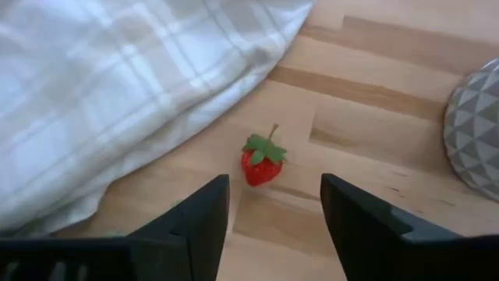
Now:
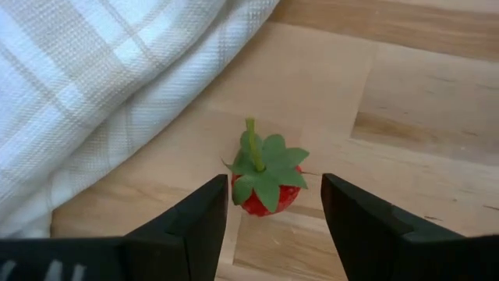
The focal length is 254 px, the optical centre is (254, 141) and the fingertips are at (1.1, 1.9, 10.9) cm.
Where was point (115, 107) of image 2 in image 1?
[183, 110]
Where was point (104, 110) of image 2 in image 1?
[177, 110]
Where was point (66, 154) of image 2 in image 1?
[148, 134]
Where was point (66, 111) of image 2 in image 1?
[160, 107]
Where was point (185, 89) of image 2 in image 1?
[220, 106]
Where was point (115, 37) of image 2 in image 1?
[191, 76]
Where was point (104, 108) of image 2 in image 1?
[179, 109]
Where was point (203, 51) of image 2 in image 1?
[233, 88]
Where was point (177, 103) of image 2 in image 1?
[214, 114]
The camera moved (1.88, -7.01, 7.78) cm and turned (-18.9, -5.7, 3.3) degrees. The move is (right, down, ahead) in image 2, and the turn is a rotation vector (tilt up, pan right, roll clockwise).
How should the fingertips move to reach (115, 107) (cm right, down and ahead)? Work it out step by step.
In image 1: (183, 110)
Lens distortion: small
Without the rotation = (183, 110) rotated by (18.9, 5.7, -3.3) degrees = (200, 24)
Parallax in x = 200 - 115 = 85 px
Pixels from centre = 200 - 254 = -54 px
Depth = (focal length * move right - pixels from centre * move ahead) / parallax = (254 * 1.88 - (-54) * 7.78) / 85 = (477.52 - (-420.12)) / 85 = 897.64 / 85 = 10.6 cm
Right of the camera = (x - centre x) * depth / focal length = (115 - 254) * 10.6 / 254 = -5.8 cm
Down from the camera = (y - centre y) * depth / focal length = (107 - 141) * 10.6 / 254 = -1.4 cm
From the fingertips = (right, down, depth) - fingertips = (-5.8, -1.4, 10.6) - (1.1, 1.9, 10.9) = (-6.9, -3.3, -0.3) cm
Between the fingers? no
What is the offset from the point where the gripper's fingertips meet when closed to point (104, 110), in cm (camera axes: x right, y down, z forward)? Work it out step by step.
In image 1: (177, 110)
Lens distortion: small
Without the rotation = (177, 110) rotated by (18.9, 5.7, -3.3) degrees = (194, 24)
Parallax in x = 194 - 104 = 90 px
Pixels from centre = 194 - 254 = -60 px
Depth = (focal length * move right - pixels from centre * move ahead) / parallax = (254 * 1.88 - (-60) * 7.78) / 90 = (477.52 - (-466.8)) / 90 = 944.32 / 90 = 10.5 cm
Right of the camera = (x - centre x) * depth / focal length = (104 - 254) * 10.5 / 254 = -6.2 cm
Down from the camera = (y - centre y) * depth / focal length = (110 - 141) * 10.5 / 254 = -1.3 cm
From the fingertips = (right, down, depth) - fingertips = (-6.2, -1.3, 10.5) - (1.1, 1.9, 10.9) = (-7.3, -3.2, -0.4) cm
Between the fingers? no
